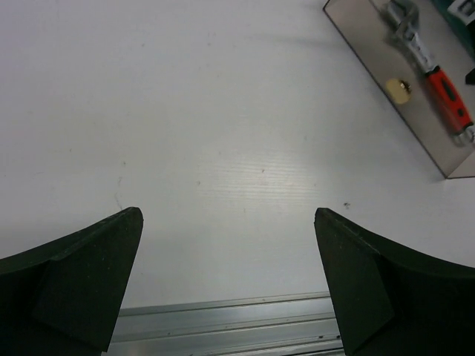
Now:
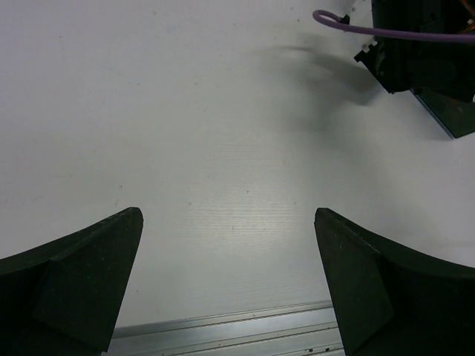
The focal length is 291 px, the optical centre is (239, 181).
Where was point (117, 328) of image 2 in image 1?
[124, 307]
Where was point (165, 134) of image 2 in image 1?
[175, 105]
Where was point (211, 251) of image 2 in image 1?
[221, 234]
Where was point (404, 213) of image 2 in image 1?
[438, 200]
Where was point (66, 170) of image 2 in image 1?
[68, 145]
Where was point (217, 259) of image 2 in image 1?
[227, 243]
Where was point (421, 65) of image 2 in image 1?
out of view
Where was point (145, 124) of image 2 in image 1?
[153, 94]
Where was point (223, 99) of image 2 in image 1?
[241, 64]
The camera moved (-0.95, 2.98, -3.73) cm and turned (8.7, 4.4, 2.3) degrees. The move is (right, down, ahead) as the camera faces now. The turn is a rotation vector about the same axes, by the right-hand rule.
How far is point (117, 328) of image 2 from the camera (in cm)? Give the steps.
Match in image 1: (124, 307)
Lens distortion: small
Without the rotation = (124, 307) rotated by (-8.7, -4.4, -2.3) degrees = (93, 375)
Parallax in y = 375 - 328 = 47 px
Pixels from centre = 375 - 181 = 194 px
Depth = (focal length * move down - pixels from centre * move ahead) / parallax = (291 * 2.98 - 194 * (-3.73)) / 47 = (867.18 - (-723.62)) / 47 = 1590.8 / 47 = 33.8 cm
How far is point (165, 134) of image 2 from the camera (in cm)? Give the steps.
Match in image 1: (175, 105)
Lens distortion: small
Without the rotation = (175, 105) rotated by (-8.7, -4.4, -2.3) degrees = (151, 153)
Parallax in y = 153 - 134 = 19 px
Pixels from centre = 153 - 181 = -28 px
Depth = (focal length * move down - pixels from centre * move ahead) / parallax = (291 * 2.98 - (-28) * (-3.73)) / 19 = (867.18 - 104.44) / 19 = 762.74 / 19 = 40.1 cm
